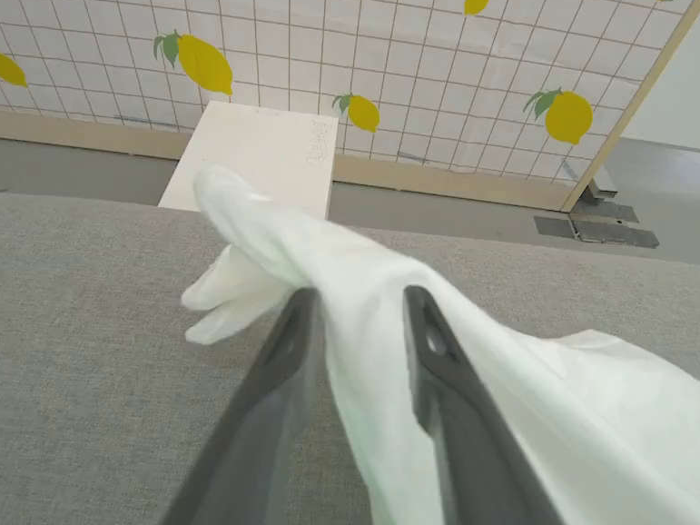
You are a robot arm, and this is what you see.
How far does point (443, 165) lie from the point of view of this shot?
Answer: 81.3 cm
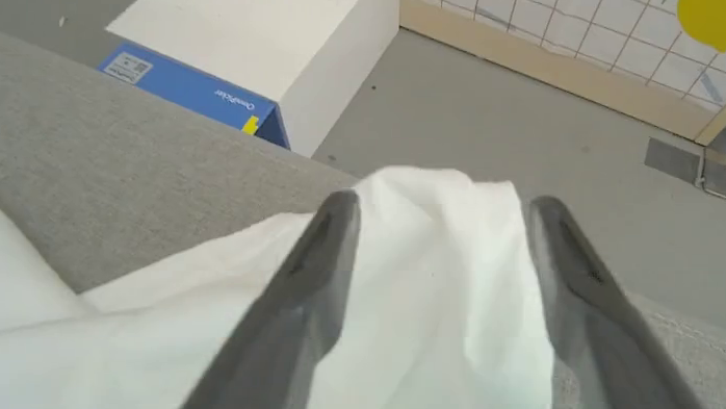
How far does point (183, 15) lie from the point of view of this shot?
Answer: 58.4 cm
